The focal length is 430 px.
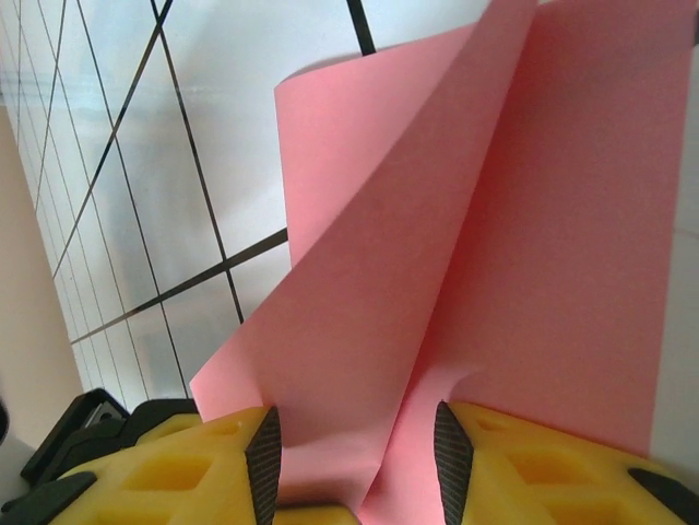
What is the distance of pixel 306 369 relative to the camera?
9.0 centimetres

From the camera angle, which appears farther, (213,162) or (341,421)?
(213,162)

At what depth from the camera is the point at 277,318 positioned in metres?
0.086

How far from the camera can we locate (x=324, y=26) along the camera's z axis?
0.332 ft

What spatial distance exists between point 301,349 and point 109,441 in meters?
0.087

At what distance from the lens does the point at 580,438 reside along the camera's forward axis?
0.073m

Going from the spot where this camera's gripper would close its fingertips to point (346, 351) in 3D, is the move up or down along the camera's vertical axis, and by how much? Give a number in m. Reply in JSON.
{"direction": "up", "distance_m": 0.017}

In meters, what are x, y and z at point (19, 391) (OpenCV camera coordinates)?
(-0.485, 0.182, 0.627)

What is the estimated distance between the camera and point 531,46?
0.067 m

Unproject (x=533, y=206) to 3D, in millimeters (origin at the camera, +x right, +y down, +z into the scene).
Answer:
(31, -10, 71)

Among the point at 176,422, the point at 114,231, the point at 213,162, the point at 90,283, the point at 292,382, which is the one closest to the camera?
the point at 292,382

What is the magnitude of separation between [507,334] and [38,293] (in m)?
0.769

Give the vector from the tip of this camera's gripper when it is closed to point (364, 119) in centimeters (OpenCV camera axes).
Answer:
(0.1, -6.6, 0.1)

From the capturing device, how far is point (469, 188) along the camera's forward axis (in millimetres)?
76

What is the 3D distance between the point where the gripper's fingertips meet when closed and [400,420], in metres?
0.017

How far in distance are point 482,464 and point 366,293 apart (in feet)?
0.116

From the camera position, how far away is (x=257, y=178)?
13.8 centimetres

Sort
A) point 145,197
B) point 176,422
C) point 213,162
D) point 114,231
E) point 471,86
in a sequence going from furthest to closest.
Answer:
point 114,231, point 145,197, point 213,162, point 176,422, point 471,86

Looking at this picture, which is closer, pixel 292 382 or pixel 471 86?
pixel 471 86

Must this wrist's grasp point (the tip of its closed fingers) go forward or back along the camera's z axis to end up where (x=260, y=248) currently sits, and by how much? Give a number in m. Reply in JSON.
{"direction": "forward", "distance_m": 0.053}

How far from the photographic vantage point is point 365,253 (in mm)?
81

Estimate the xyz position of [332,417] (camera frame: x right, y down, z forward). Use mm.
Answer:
(-4, 33, 95)

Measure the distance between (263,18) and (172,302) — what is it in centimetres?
15.9

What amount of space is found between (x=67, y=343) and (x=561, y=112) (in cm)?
77.4

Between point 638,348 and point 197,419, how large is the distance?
118 millimetres

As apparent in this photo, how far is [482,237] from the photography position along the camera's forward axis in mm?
79

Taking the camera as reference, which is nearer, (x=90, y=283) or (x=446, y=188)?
(x=446, y=188)
